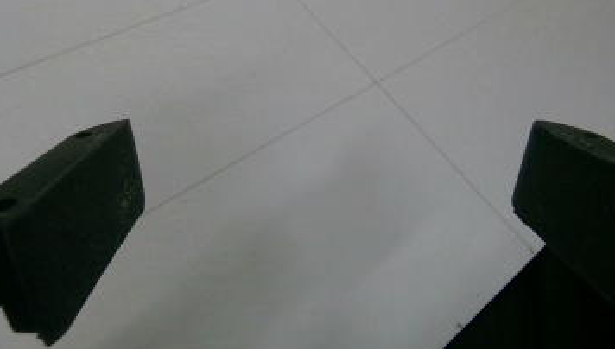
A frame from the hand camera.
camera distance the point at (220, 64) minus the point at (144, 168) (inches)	1.1
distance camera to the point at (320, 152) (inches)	6.8
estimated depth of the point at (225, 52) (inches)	7.5
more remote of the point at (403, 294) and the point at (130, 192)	point at (403, 294)
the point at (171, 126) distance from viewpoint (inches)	6.6
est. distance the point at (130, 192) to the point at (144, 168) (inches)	3.1
